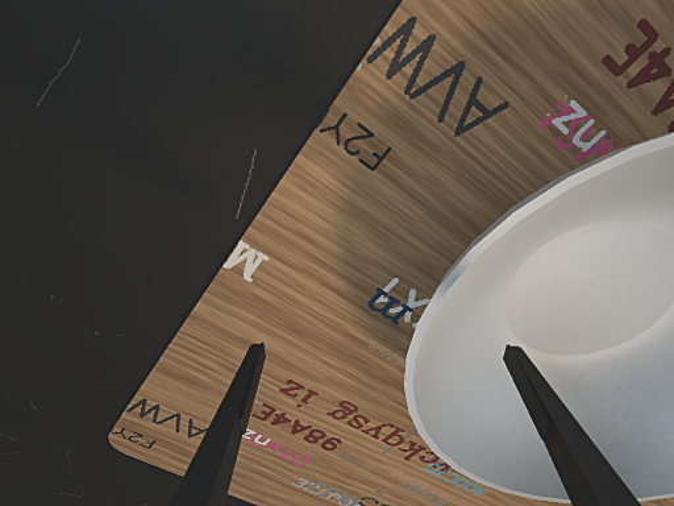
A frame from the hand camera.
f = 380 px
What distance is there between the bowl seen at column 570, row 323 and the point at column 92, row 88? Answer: 8.3 inches
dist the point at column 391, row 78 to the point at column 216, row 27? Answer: 2.3 inches
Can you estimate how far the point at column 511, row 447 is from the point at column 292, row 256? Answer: 5.2 inches
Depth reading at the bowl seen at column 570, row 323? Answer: 6.6 inches
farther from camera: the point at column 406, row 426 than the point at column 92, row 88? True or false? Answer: true
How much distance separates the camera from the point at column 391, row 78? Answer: 4.9 inches
